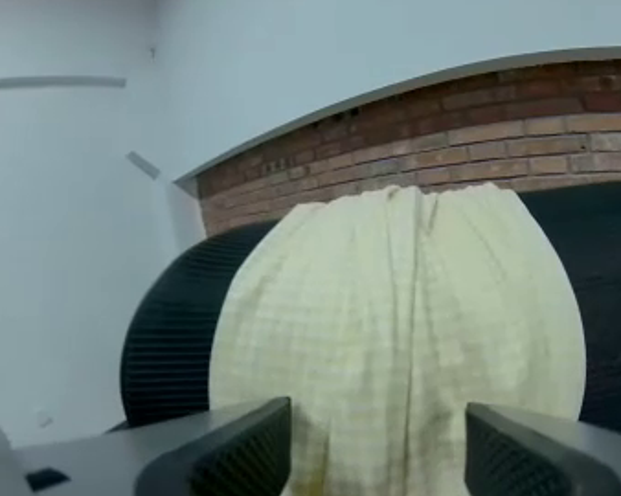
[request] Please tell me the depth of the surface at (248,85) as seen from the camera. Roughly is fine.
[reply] Roughly 42 inches.
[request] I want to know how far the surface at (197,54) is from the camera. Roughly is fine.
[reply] Close to 50 inches.
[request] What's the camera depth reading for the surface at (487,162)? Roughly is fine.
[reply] Roughly 27 inches from the viewpoint.
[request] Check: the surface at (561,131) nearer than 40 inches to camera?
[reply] yes
